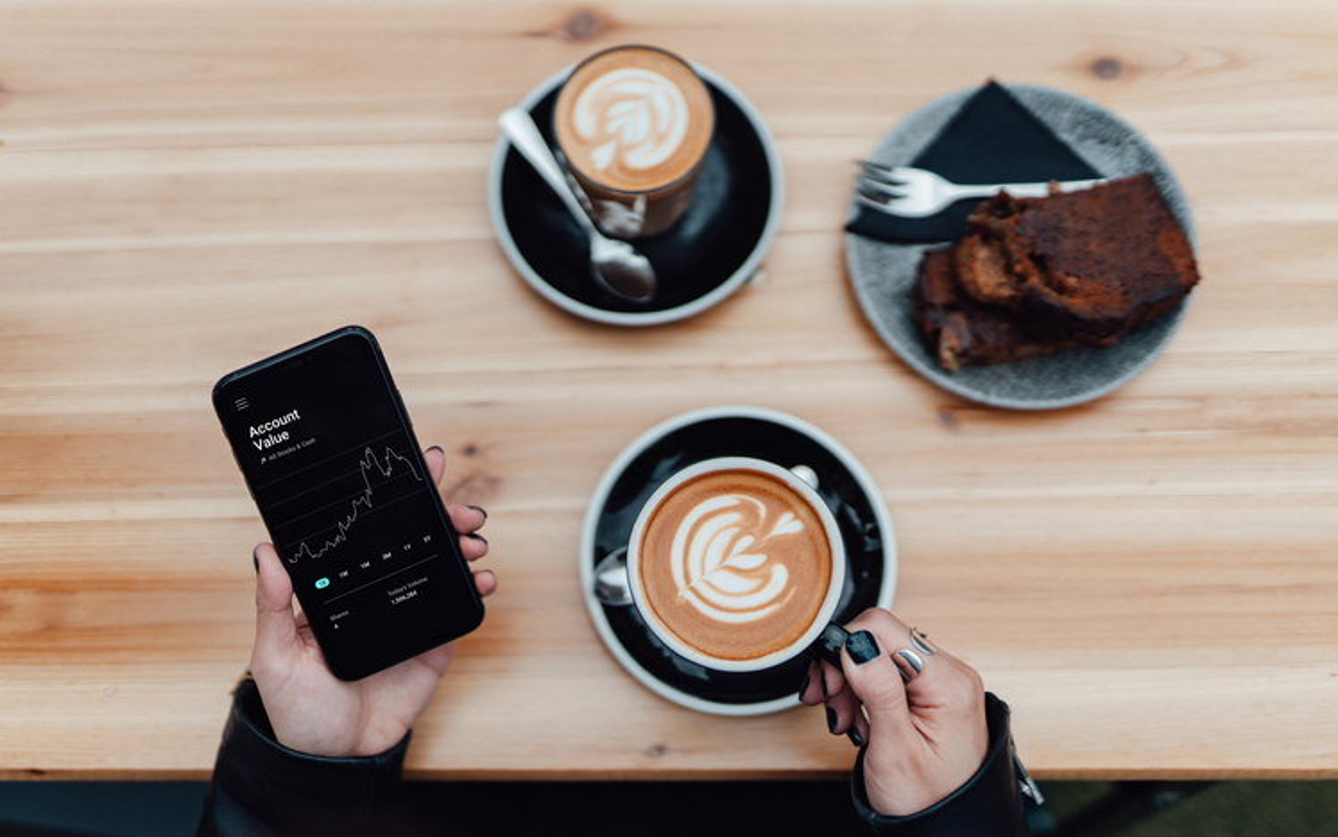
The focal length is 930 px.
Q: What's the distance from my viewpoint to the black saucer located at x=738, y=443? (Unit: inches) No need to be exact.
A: 17
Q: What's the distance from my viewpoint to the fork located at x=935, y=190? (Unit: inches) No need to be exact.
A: 18
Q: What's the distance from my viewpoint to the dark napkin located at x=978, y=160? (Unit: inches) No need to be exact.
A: 18
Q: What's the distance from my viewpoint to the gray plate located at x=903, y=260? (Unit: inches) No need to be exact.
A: 18
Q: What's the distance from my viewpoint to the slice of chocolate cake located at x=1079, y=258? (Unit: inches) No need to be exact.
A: 17
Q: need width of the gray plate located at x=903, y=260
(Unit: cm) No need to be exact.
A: 17
